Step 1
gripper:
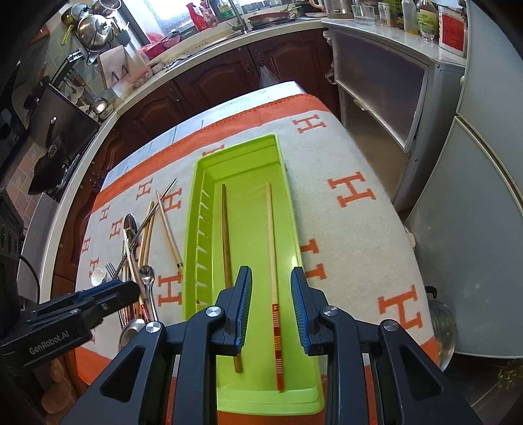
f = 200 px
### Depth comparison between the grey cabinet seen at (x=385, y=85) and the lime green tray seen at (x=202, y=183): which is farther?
The grey cabinet.

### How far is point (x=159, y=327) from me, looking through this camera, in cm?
7 centimeters.

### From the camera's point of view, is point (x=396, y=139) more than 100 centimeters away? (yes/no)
No.

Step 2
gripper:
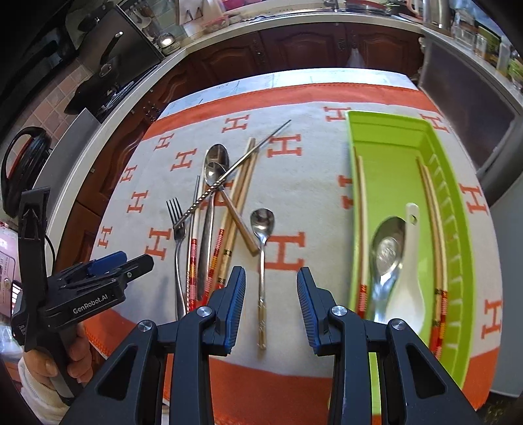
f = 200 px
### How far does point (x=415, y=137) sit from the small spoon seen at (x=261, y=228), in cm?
23 centimeters.

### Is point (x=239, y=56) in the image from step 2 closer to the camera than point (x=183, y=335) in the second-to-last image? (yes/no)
No.

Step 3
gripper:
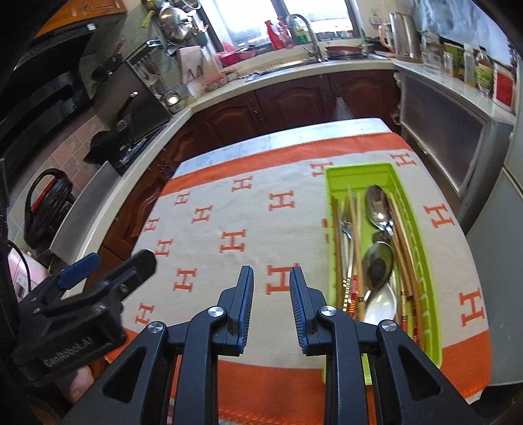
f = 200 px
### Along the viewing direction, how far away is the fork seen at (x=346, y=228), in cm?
27 centimeters.

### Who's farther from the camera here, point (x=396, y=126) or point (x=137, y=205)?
Point (x=396, y=126).

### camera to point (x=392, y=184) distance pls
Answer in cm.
27 centimeters.

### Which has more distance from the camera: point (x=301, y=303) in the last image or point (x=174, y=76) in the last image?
Point (x=174, y=76) in the last image.

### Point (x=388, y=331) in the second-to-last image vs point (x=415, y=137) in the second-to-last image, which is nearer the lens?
Point (x=388, y=331) in the second-to-last image.

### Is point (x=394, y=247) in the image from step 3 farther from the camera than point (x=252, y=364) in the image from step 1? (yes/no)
Yes.

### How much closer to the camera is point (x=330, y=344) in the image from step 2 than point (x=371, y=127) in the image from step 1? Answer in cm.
61 centimeters.

